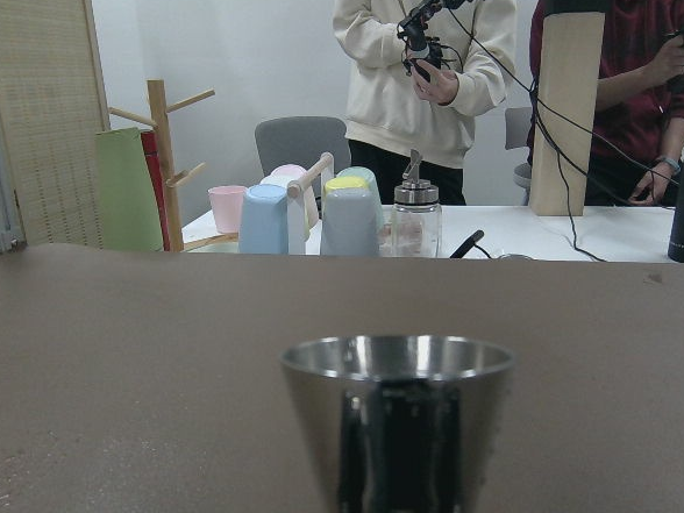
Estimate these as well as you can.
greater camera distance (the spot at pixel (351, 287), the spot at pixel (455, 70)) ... The spot at pixel (455, 70).
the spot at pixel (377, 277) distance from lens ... 0.526 m.
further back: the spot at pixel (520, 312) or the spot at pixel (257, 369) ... The spot at pixel (520, 312).
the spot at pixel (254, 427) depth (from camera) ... 0.307 m.
